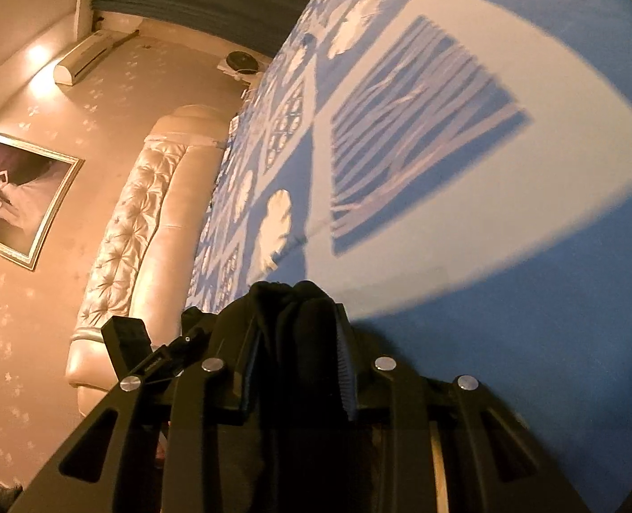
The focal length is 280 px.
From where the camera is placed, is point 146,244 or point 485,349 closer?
point 485,349

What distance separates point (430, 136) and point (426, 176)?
0.076 feet

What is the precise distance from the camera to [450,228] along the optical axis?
103 mm

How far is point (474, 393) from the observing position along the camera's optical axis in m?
0.07

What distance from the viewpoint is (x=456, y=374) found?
0.08 m

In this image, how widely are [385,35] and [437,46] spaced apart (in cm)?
9.3

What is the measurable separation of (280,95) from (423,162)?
1.850 ft

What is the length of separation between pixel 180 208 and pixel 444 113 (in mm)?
1453

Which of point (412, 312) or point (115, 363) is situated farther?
point (115, 363)

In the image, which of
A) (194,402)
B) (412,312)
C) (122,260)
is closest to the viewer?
(194,402)

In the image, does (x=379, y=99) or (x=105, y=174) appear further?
(x=105, y=174)

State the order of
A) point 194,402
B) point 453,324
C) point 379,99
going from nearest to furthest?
point 194,402
point 453,324
point 379,99

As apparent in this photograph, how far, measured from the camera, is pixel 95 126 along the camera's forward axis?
1.46 m

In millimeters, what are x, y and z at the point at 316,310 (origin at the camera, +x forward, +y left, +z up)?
(115, 0, -23)

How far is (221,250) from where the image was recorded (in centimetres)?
67.9

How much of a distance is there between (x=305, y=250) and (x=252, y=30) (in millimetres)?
2974

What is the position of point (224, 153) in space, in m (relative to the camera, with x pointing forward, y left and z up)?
(1.537, 0.559, 0.628)

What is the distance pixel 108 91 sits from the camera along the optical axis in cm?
158.8

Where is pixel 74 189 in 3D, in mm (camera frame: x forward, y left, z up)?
(1277, 1627, 430)

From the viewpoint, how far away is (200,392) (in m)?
0.06

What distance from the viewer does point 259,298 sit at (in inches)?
4.58

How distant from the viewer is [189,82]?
1983 millimetres

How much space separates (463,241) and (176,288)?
51.07 inches
